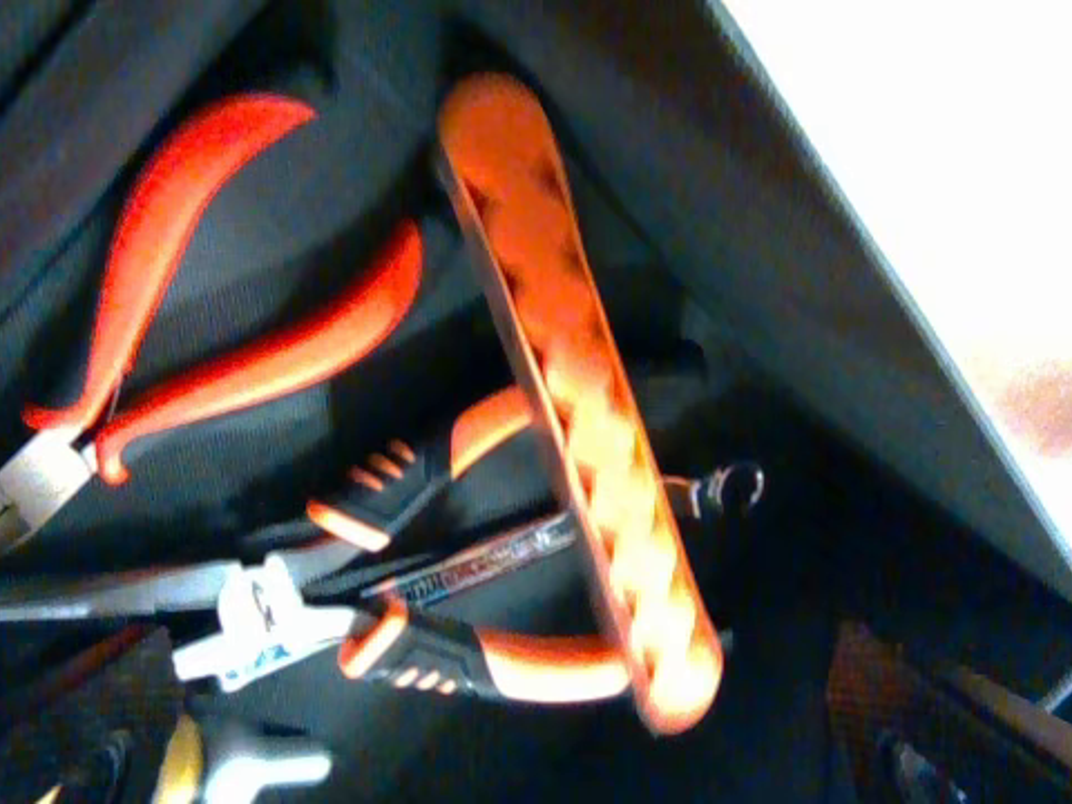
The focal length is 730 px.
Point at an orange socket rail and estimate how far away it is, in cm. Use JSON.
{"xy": [503, 170], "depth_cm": 12.7}
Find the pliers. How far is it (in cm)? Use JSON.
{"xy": [307, 353], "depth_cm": 14.0}
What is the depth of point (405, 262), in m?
0.140
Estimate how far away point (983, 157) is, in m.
0.191
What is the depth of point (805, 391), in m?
0.164
